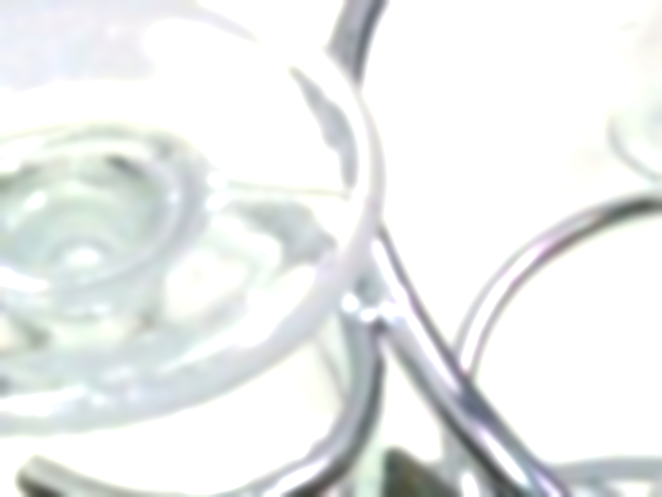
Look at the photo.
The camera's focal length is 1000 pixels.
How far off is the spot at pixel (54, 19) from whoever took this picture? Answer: Approx. 11.3 cm
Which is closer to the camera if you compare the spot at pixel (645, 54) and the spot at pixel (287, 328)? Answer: The spot at pixel (287, 328)
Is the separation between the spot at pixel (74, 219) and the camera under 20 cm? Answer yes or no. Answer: Yes
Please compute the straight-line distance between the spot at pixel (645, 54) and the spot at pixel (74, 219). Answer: Approx. 47.6 cm
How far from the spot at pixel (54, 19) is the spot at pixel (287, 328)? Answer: Approx. 4.7 cm
